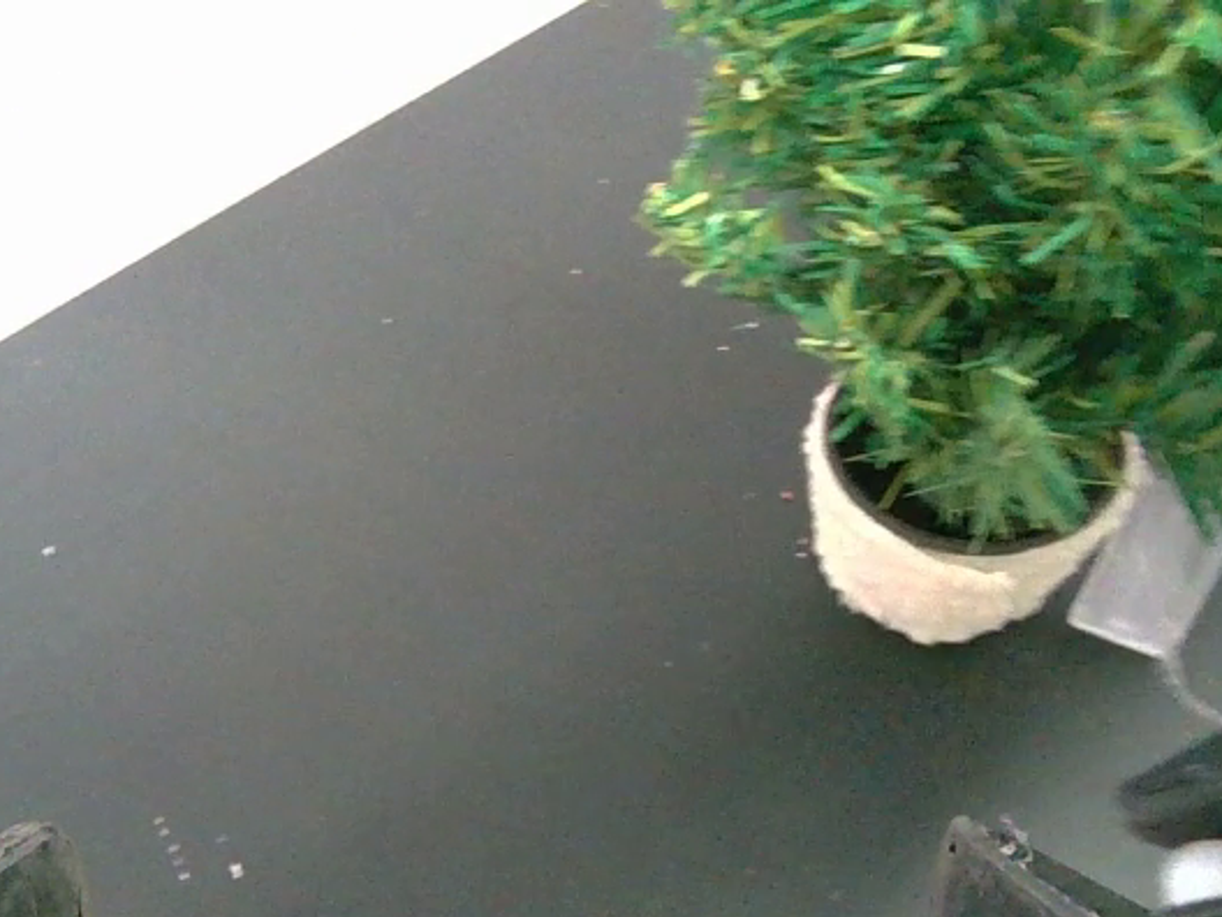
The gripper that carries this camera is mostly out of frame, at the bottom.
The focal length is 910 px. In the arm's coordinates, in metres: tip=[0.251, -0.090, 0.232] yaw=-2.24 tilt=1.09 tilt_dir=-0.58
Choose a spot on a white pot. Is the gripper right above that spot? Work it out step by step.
White pot: pixel (922, 580)
Where the gripper would land: below the image
Offset right in the image ≈ 0.108 m
Offset up in the image ≈ 0.148 m
Image right, in the arm's axes = (cos(yaw), sin(yaw)) = (cos(-2.24), sin(-2.24)) = (-0.620, -0.784)
Image up, in the arm's axes = (-sin(yaw), cos(yaw)) = (0.784, -0.620)
Move = offset right × image right + offset up × image up = 0.108 × (-0.620, -0.784) + 0.148 × (0.784, -0.620) = (0.049, -0.176) m
Goal = tip + move = (0.251, -0.090) + (0.049, -0.176) = (0.300, -0.266) m
Distance to move = √(0.049² + (-0.176)²) = 0.183 m
Lined up (within 0.02 m)? 0.183 ≥ 0.02, so no
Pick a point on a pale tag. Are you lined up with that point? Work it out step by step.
Pale tag: pixel (1153, 568)
Where the gripper would land: below the image
Offset right in the image ≈ 0.188 m
Offset up in the image ≈ 0.155 m
Image right, in the arm's axes = (cos(yaw), sin(yaw)) = (cos(-2.24), sin(-2.24)) = (-0.620, -0.784)
Image up, in the arm's axes = (-sin(yaw), cos(yaw)) = (0.784, -0.620)
Move = offset right × image right + offset up × image up = 0.188 × (-0.620, -0.784) + 0.155 × (0.784, -0.620) = (0.005, -0.243) m
Goal = tip + move = (0.251, -0.090) + (0.005, -0.243) = (0.256, -0.333) m
Distance to move = √(0.005² + (-0.243)²) = 0.243 m
Lined up (within 0.02 m)? 0.243 ≥ 0.02, so no
